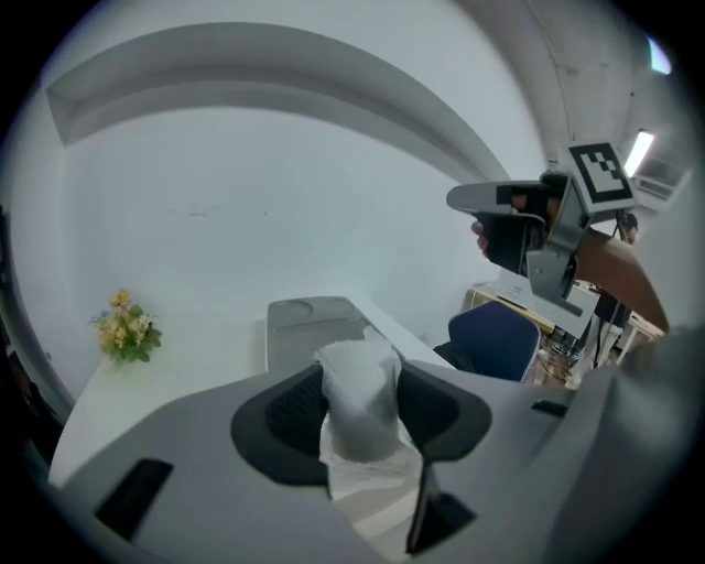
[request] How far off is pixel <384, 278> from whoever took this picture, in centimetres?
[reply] Looks like 64.0 cm.
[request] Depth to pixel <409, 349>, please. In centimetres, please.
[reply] Estimated at 37.3 cm.
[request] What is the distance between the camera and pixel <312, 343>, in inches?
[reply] I'd say 10.3 in.
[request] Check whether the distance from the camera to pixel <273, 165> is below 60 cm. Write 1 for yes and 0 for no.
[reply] 1
